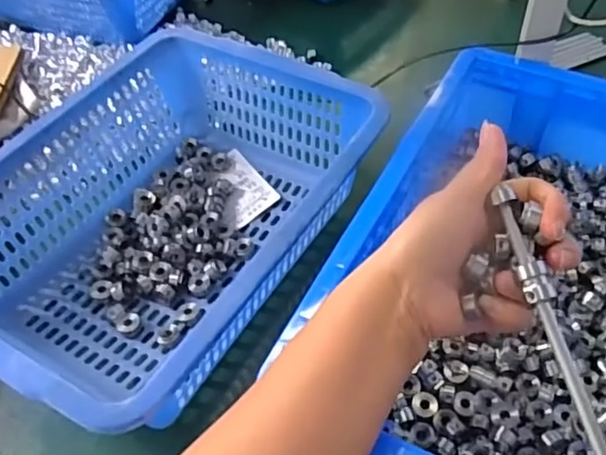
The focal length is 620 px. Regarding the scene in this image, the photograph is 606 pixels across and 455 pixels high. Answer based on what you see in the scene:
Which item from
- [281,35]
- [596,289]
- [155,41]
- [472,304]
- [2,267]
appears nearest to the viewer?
[472,304]

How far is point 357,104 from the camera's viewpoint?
0.551 m

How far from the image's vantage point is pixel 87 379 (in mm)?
513

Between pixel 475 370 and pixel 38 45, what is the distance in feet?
2.171

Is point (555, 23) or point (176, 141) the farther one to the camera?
point (176, 141)

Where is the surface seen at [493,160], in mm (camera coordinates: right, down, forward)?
(113, -40, 356)

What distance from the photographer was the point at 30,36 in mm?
823

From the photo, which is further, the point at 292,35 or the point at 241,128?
the point at 292,35

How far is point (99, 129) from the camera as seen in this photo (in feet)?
1.979

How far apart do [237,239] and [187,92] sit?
17.9 centimetres

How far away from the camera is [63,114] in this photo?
0.576m

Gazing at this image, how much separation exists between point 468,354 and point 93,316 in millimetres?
332

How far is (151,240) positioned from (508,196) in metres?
0.352

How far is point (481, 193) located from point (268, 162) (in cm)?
33.9

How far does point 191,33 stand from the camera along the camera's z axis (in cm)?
62.7

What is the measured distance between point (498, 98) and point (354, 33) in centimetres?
30.5

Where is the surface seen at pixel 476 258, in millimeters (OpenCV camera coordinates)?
(103, 18, 357)

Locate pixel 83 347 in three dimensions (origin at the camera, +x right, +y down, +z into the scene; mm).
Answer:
(-186, 103, 545)

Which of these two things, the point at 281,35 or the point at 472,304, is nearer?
the point at 472,304

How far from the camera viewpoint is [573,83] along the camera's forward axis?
22.42 inches

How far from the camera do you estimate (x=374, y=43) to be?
833mm

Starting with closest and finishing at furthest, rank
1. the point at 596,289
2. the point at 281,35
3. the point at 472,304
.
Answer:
the point at 472,304 < the point at 596,289 < the point at 281,35

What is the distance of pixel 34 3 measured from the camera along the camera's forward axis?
85.1 centimetres
